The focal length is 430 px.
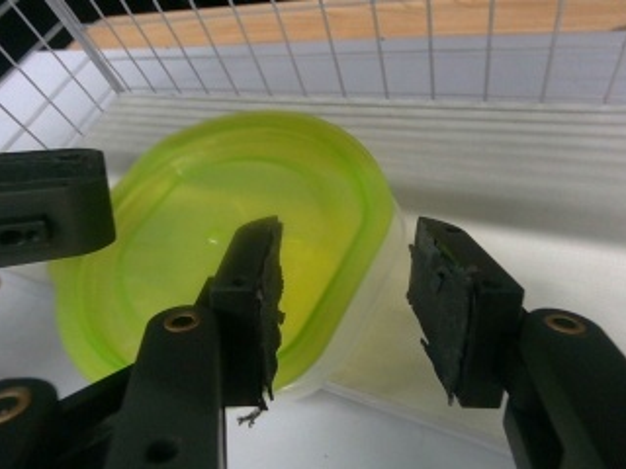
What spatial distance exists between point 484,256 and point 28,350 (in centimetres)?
23.5

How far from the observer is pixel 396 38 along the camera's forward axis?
0.943ft

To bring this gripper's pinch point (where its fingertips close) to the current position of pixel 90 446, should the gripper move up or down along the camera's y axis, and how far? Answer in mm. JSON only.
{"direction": "down", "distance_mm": 24}

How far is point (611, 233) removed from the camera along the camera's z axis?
0.521 feet

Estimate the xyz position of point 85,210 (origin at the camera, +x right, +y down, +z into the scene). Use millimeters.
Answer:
(-59, -6, 109)

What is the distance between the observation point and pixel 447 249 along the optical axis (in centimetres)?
8.9

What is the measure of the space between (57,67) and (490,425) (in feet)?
1.536

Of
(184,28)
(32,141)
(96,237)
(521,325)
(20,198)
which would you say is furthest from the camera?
(184,28)

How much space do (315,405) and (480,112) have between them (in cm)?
15.7

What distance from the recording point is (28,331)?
228mm

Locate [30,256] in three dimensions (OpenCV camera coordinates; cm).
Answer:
(-7.1, 0.6, 10.5)

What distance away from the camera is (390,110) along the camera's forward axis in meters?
0.227

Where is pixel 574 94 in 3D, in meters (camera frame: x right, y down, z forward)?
(0.123, -0.066, 0.202)

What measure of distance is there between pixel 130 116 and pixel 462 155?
0.225 meters

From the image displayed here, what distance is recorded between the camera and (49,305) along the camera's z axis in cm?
23.5

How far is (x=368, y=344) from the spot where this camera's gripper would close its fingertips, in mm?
62

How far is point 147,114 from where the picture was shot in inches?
11.41

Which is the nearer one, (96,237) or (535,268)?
(96,237)

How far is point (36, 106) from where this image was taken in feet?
1.233

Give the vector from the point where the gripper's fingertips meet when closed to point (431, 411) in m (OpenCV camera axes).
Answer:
(0.033, 0.053, 0.030)

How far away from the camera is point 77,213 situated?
0.105 metres

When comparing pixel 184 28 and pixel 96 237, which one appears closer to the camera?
pixel 96 237

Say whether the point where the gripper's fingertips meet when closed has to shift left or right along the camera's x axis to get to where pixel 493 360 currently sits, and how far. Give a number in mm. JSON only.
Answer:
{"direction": "right", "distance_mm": 27}

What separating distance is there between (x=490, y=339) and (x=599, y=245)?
110 millimetres

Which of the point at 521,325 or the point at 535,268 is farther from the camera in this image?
the point at 535,268

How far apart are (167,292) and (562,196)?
0.162m

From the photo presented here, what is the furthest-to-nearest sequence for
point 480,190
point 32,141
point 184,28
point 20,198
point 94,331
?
point 184,28, point 32,141, point 480,190, point 94,331, point 20,198
